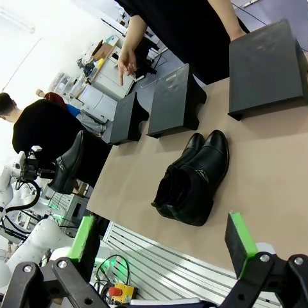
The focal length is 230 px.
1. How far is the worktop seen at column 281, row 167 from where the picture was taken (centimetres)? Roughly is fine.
roughly 46 cm
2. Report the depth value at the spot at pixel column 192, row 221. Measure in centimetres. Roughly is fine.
roughly 54 cm
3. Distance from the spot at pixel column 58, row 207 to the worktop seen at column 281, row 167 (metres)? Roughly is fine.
roughly 2.28 m
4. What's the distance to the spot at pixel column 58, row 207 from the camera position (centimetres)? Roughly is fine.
roughly 227 cm
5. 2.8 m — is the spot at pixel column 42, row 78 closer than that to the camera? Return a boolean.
false
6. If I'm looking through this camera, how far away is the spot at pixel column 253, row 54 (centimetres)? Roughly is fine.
roughly 54 cm
